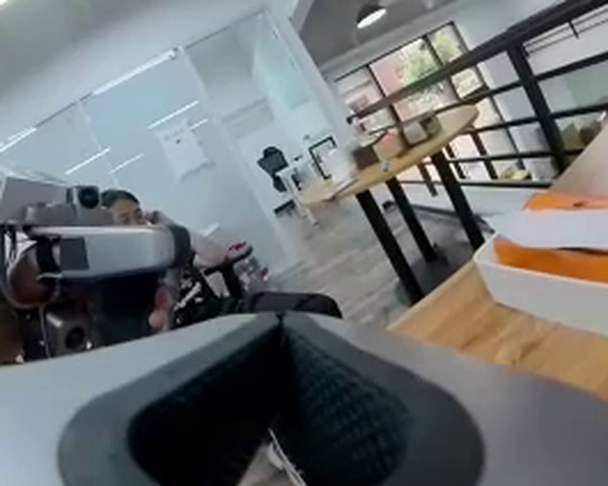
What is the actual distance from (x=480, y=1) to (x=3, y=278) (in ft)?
27.106

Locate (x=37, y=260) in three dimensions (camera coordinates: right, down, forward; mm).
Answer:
(-181, 22, 206)

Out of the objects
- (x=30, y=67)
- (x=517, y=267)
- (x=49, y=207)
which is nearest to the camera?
(x=49, y=207)

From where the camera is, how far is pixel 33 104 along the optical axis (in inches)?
102.39

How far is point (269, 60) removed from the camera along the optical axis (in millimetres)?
3101

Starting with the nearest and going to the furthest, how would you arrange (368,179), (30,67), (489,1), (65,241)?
(65,241)
(368,179)
(30,67)
(489,1)

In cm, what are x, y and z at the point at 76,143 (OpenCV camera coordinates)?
(-214.8, -84.2, 278.8)

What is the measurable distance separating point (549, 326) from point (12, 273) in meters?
0.456

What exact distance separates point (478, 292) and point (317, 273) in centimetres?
253.0

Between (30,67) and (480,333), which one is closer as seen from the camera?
(480,333)

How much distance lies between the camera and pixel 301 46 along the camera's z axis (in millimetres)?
3018

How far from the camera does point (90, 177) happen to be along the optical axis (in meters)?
2.876

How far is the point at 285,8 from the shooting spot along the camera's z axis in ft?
9.502

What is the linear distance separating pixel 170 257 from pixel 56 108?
356.9 centimetres

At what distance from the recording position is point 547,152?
1435 millimetres

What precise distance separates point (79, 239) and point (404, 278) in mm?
1752

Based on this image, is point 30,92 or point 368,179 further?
point 30,92

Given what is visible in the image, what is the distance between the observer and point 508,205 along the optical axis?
1.945m

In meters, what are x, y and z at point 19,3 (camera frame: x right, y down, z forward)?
(-2.784, -2.137, 2.168)

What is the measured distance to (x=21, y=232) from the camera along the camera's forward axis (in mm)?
203

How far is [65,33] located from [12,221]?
370.8cm

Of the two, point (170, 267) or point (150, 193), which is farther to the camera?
point (150, 193)

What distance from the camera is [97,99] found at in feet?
9.011
